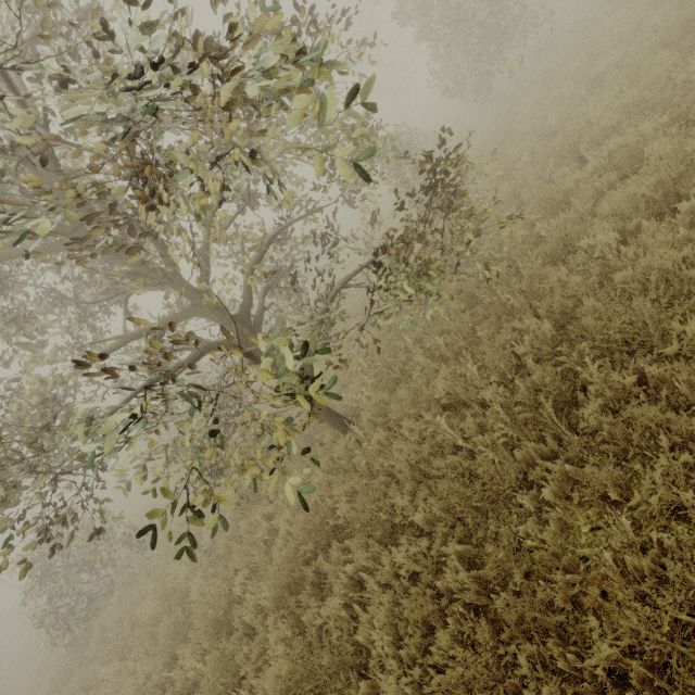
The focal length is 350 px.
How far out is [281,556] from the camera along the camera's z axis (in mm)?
5555

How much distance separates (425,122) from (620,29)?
20883mm

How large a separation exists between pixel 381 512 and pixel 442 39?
14.8m

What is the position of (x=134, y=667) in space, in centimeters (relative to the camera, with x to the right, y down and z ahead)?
(-467, 700, 761)

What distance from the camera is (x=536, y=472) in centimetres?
355

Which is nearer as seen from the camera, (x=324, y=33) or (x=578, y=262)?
(x=324, y=33)

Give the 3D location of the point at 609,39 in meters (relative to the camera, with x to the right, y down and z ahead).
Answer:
(6.90, -8.10, 9.14)

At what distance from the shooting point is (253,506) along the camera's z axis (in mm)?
7656

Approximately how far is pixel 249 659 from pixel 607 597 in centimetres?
515

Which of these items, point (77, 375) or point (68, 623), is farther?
point (68, 623)

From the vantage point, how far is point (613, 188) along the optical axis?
5.79 metres

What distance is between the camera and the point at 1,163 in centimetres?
249

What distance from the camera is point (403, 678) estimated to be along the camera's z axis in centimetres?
316

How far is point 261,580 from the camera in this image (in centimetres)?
631

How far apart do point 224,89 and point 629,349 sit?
4330 mm

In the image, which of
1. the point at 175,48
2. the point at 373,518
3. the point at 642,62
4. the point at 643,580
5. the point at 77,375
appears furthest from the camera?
the point at 642,62

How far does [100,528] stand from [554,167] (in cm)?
944

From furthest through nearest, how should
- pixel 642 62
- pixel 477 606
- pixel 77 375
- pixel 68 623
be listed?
pixel 68 623
pixel 642 62
pixel 77 375
pixel 477 606

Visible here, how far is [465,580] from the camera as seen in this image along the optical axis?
3363 millimetres

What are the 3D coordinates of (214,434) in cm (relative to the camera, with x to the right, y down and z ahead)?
(-78, 51, 203)

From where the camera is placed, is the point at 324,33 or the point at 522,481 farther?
the point at 522,481

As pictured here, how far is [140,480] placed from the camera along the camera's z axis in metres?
3.04

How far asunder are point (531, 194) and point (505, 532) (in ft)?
23.1
